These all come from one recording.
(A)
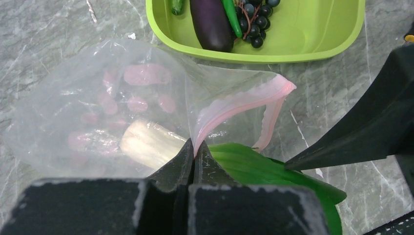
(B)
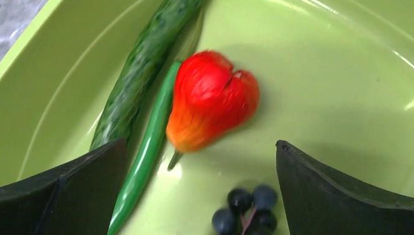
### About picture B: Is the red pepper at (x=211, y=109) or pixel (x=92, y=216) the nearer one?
Pixel (x=92, y=216).

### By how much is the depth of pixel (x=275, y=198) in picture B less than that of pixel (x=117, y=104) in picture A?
101 millimetres.

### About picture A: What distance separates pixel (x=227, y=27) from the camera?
292 millimetres.

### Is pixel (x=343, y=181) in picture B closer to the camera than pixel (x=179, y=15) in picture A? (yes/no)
Yes.

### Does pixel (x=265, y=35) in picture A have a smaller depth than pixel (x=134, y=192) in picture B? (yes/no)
No.

